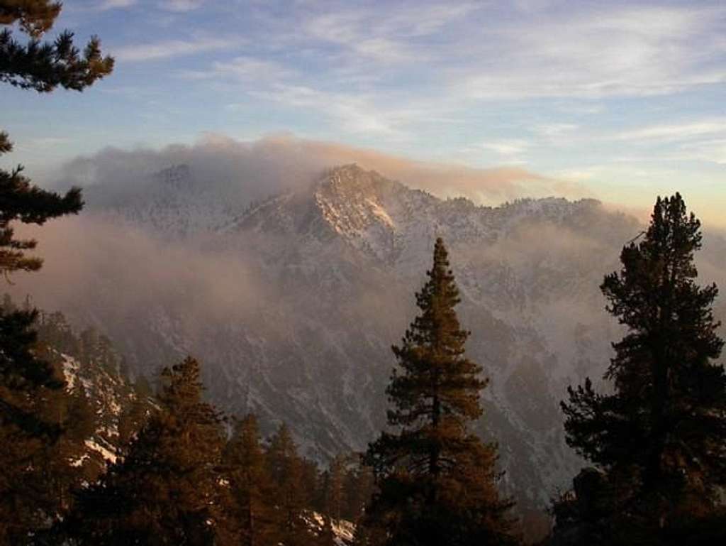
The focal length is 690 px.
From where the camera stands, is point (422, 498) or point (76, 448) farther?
point (76, 448)

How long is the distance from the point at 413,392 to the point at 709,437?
8.56 m

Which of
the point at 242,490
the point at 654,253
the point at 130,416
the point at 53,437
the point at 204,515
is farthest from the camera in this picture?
the point at 130,416

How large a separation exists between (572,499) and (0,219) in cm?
2583

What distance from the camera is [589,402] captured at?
20.4 m

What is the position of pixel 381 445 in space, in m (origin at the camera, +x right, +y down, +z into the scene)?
(0.61, 5.55, 22.19)

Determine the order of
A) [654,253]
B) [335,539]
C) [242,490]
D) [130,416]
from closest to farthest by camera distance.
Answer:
1. [654,253]
2. [242,490]
3. [130,416]
4. [335,539]

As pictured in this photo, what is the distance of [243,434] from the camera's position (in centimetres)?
3322

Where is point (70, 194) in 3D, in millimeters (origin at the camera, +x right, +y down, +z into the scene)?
(-6324, -1702, 14883)

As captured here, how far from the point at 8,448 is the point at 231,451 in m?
11.7

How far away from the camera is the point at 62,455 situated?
116ft

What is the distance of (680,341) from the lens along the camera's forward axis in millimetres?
19562

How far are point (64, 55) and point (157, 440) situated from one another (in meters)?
14.2

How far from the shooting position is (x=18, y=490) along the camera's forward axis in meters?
24.3

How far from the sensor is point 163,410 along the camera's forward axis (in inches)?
1007

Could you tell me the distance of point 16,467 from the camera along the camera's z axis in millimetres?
27516

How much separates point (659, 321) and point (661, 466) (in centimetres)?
410

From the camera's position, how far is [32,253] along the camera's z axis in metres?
16.3

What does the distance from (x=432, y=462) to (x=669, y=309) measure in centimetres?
852

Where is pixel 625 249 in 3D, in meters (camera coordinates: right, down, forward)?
(7.68, -0.68, 20.12)

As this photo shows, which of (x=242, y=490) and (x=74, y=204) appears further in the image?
(x=242, y=490)

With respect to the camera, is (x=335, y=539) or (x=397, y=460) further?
(x=335, y=539)

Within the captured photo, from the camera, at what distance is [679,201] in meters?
20.1
